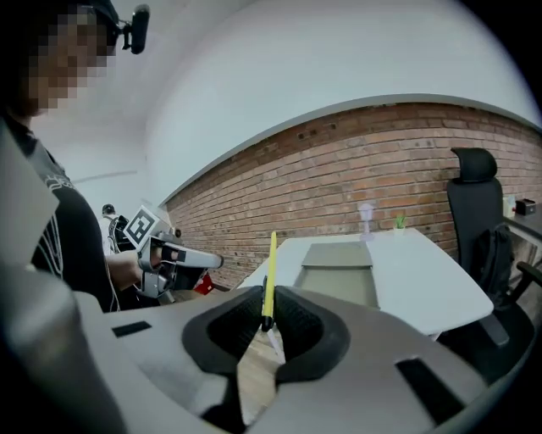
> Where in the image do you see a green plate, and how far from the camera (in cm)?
I don't see a green plate.
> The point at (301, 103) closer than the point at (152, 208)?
yep
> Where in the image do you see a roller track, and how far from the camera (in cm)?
I don't see the roller track anywhere in the frame.
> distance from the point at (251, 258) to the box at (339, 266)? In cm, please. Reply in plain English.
The box at (339, 266) lies at a distance from the point at (251, 258) of about 84.3 centimetres.
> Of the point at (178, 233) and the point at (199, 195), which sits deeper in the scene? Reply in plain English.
For the point at (178, 233) versus the point at (199, 195), the deeper object is the point at (199, 195).
